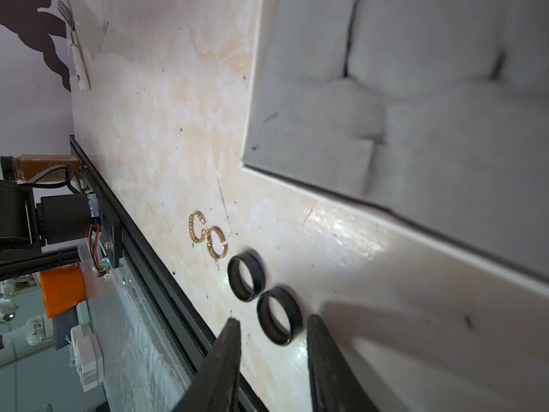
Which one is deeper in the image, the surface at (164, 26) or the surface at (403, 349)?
The surface at (164, 26)
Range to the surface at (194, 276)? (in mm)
About 177 mm
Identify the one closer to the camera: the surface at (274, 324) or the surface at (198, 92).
The surface at (274, 324)
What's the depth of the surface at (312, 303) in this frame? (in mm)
About 102 mm
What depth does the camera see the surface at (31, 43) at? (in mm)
About 447 mm
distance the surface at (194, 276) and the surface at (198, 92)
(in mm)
About 122 mm
